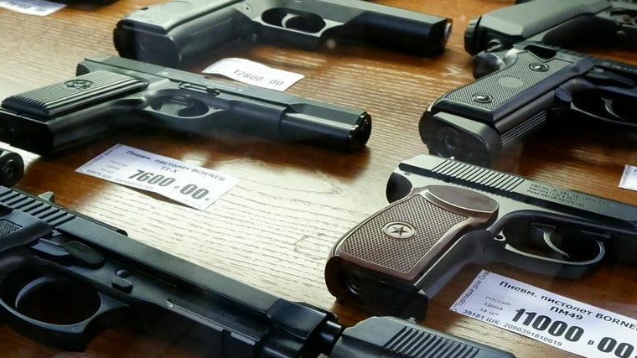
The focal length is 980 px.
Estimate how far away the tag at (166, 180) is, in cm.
53.8
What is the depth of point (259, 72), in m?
0.644
